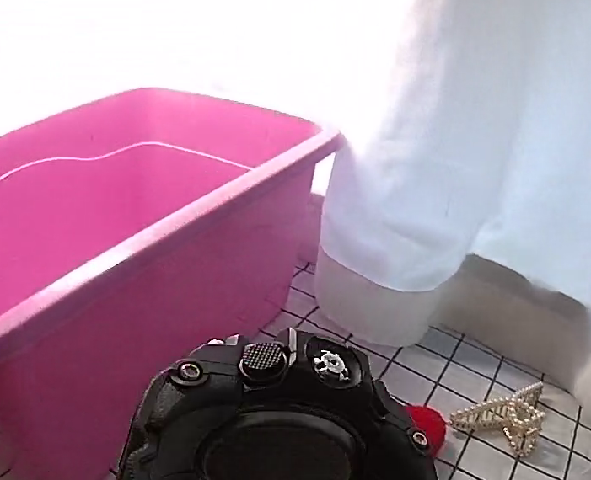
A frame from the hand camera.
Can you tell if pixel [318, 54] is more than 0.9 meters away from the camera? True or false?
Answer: False
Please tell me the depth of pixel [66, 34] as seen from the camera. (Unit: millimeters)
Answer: 565 millimeters
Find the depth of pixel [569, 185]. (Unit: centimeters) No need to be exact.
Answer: 41 centimeters
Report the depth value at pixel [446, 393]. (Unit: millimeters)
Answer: 434 millimeters
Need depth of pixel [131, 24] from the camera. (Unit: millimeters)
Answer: 485 millimeters
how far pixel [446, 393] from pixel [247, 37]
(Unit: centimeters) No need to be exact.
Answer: 38 centimeters
